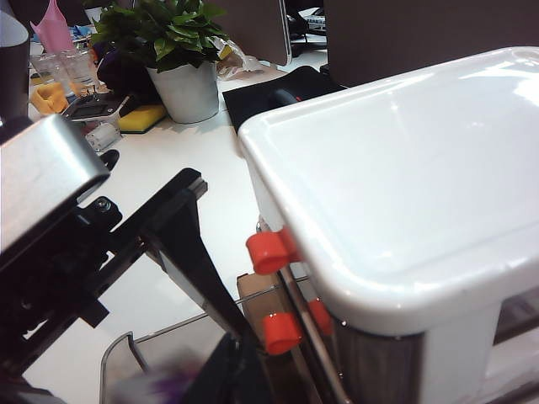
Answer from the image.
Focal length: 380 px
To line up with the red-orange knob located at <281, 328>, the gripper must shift right.
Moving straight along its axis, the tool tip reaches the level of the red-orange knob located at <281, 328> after 5.9 cm.
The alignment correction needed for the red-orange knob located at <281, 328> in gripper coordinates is 1.1 cm to the right and 6.2 cm down.
